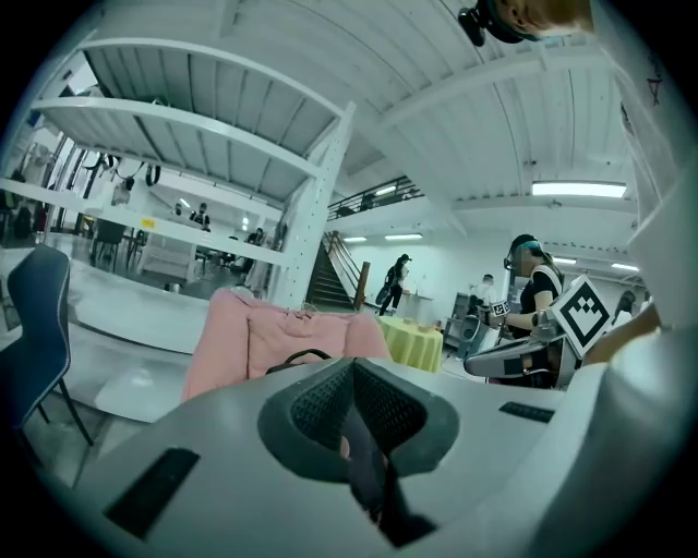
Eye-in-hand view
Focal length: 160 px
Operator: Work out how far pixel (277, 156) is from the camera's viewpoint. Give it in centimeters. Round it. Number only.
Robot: 55
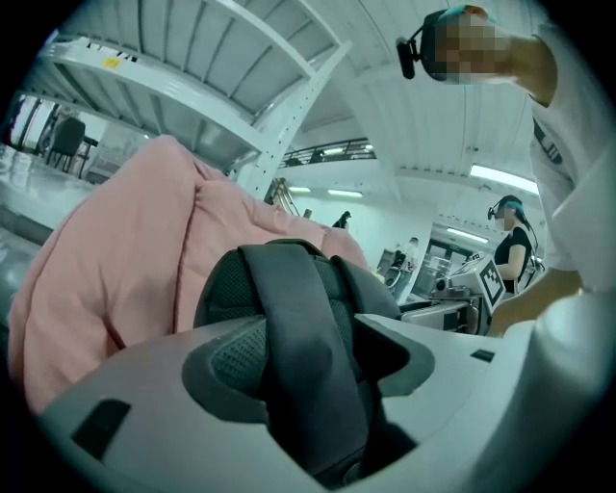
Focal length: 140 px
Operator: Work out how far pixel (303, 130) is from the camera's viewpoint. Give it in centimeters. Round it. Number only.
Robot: 438
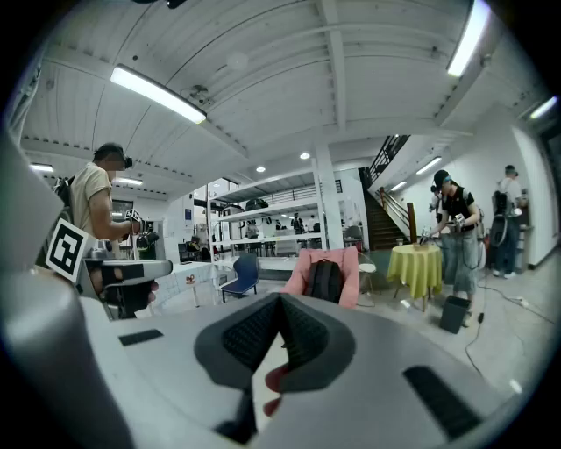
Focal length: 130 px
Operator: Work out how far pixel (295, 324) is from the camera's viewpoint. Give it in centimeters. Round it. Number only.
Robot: 8
